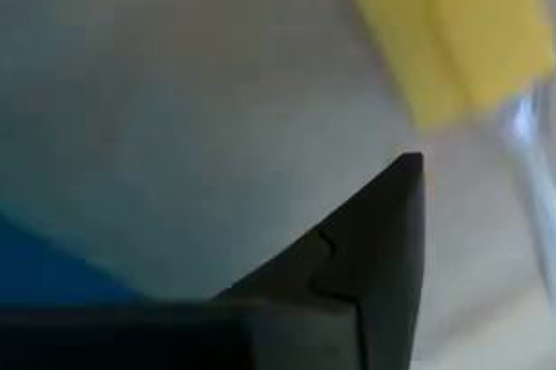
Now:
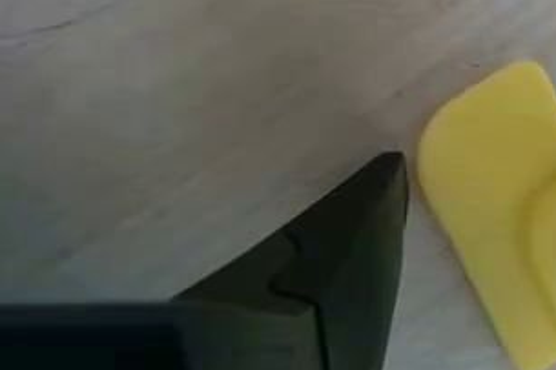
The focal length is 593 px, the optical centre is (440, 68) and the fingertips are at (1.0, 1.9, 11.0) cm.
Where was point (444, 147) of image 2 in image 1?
out of view
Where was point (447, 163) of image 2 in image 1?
out of view
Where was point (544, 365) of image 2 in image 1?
[441, 119]
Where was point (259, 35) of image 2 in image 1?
out of view
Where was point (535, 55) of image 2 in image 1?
out of view
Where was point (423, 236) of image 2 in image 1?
out of view
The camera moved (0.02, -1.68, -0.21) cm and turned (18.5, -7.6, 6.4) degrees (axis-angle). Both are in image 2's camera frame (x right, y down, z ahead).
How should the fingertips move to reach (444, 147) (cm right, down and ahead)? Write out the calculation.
In image 1: out of view, so can't triangulate
Depth by eye ≈ 9.9 cm
Right of the camera = (x - centre x) · depth / focal length = (444 - 440) · 9.9 / 593 = 0.1 cm
Down from the camera = (y - centre y) · depth / focal length = (147 - 68) · 9.9 / 593 = 1.3 cm
From the fingertips = (right, down, depth) - fingertips = (0.1, 1.3, 9.9) - (1.0, 1.9, 11.0) = (-0.9, -0.6, -1.1) cm
Is that point where the fingertips would close? yes
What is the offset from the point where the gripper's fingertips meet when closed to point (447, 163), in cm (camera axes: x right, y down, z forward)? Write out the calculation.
In image 1: out of view, so can't triangulate
Depth by eye ≈ 10.0 cm
Right of the camera = (x - centre x) · depth / focal length = (447 - 440) · 10.0 / 593 = 0.1 cm
Down from the camera = (y - centre y) · depth / focal length = (163 - 68) · 10.0 / 593 = 1.6 cm
From the fingertips = (right, down, depth) - fingertips = (0.1, 1.6, 10.0) - (1.0, 1.9, 11.0) = (-0.9, -0.3, -1.0) cm
Is that point where the fingertips would close? yes
